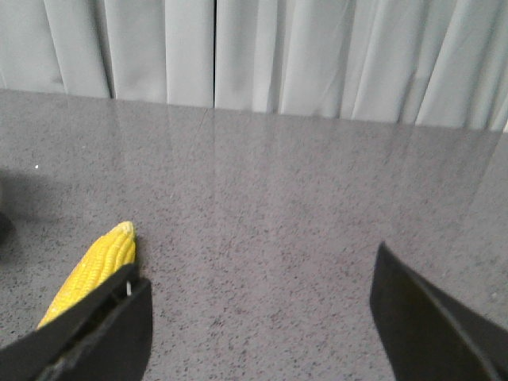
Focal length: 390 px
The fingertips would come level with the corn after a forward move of 212 millimeters.
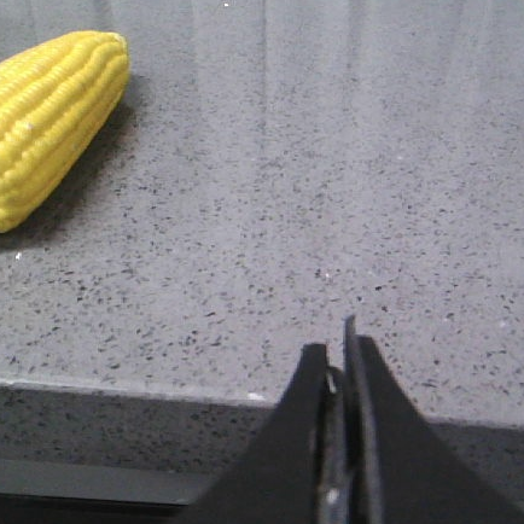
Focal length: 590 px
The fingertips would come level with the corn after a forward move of 128 millimeters.
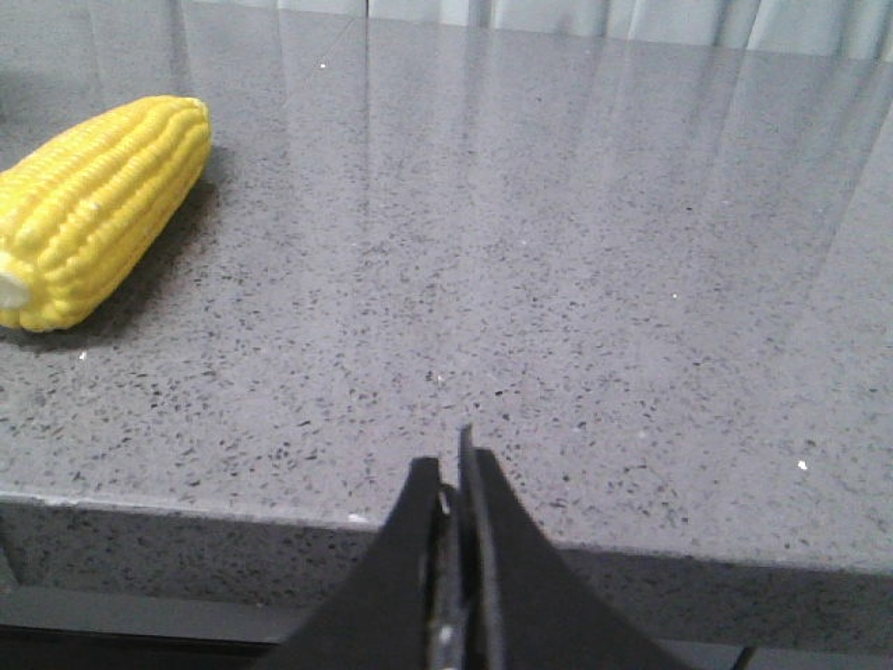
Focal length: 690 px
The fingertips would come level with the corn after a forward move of 131 millimeters.
